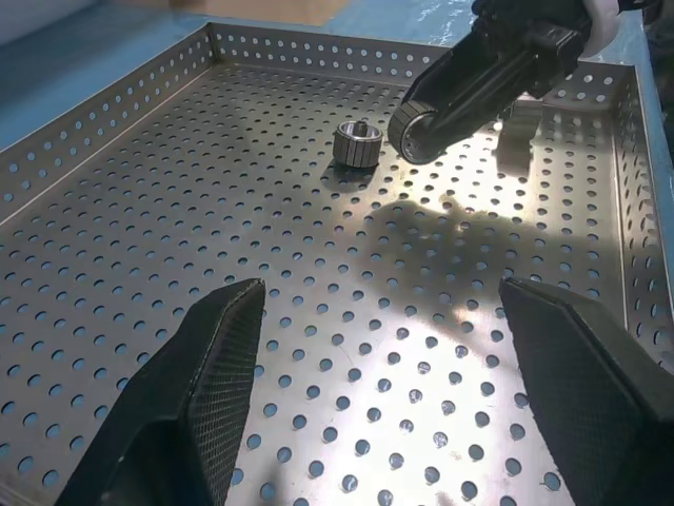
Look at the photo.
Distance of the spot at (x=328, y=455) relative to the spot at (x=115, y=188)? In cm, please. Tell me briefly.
Just about 25.0 centimeters.
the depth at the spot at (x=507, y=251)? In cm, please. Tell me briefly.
The spot at (x=507, y=251) sits about 24.5 centimeters away.
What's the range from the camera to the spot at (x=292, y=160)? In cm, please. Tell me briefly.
It's roughly 32.0 centimeters from the lens.
